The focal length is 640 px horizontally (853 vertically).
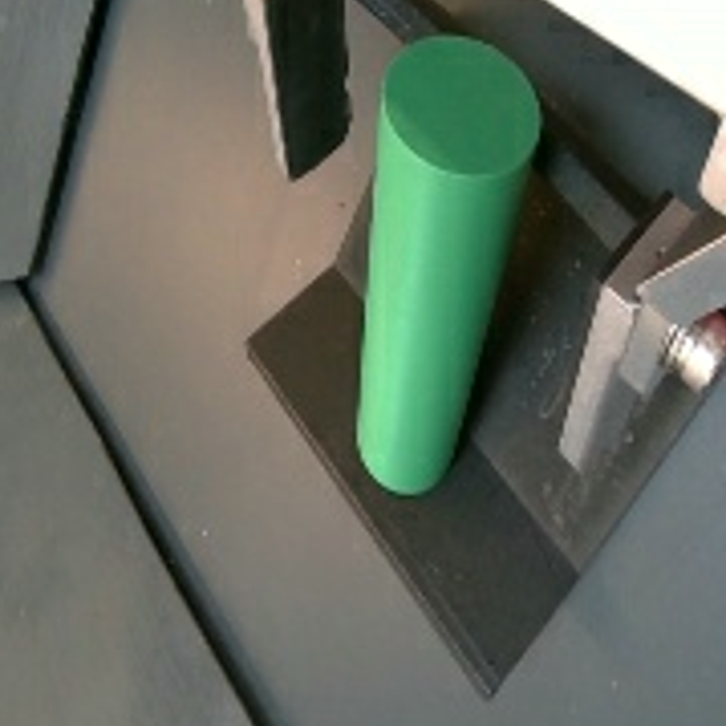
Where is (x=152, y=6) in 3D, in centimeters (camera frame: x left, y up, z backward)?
(9.6, 12.3, -29.9)

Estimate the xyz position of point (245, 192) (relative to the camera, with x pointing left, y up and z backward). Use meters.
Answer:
(0.049, 0.054, -0.273)

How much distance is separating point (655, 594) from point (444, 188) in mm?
123

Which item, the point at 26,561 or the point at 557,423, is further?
the point at 26,561

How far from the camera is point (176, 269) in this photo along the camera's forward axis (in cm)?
30.2

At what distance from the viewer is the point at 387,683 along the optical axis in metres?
0.245

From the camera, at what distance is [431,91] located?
4.98 inches

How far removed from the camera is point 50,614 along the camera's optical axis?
30.6cm

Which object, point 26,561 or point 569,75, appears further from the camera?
point 26,561

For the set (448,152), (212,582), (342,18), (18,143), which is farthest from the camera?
(18,143)

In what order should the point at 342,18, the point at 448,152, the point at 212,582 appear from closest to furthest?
the point at 448,152
the point at 342,18
the point at 212,582

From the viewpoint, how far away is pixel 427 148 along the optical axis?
0.119 m

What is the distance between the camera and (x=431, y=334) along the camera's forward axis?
0.148 metres

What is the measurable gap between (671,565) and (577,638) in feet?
0.118

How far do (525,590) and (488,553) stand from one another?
0.045 ft

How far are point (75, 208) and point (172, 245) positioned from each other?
0.080m

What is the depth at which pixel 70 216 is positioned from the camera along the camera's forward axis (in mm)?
350

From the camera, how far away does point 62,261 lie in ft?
1.177

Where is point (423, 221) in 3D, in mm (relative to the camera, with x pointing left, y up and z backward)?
(-12, 21, -126)

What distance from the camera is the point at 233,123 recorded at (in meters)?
0.274

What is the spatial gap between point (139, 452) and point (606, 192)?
0.876ft

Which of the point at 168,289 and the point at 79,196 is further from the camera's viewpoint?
the point at 79,196

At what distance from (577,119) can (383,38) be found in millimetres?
76
